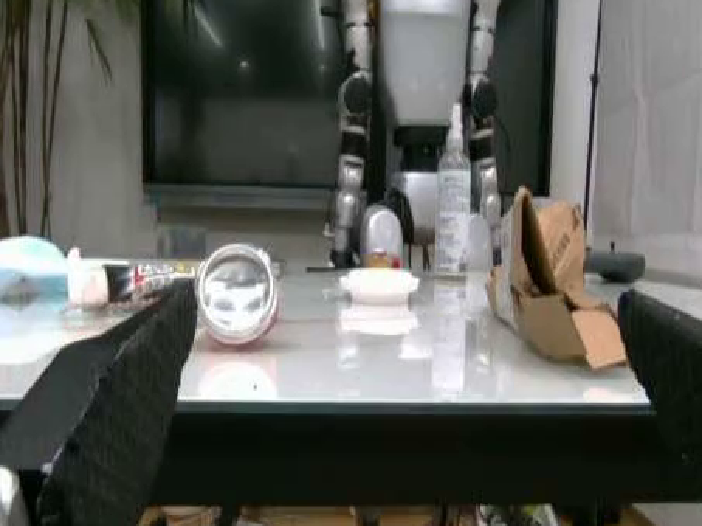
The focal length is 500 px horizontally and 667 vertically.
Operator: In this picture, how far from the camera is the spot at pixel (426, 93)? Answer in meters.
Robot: 1.097 meters
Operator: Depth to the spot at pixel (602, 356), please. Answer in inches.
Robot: 11.3 inches
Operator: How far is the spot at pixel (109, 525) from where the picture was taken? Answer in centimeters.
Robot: 8.2 centimeters
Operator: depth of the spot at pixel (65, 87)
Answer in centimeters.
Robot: 256.0 centimeters
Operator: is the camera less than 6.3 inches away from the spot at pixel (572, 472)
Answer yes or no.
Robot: no
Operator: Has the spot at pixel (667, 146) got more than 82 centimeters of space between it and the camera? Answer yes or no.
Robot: yes
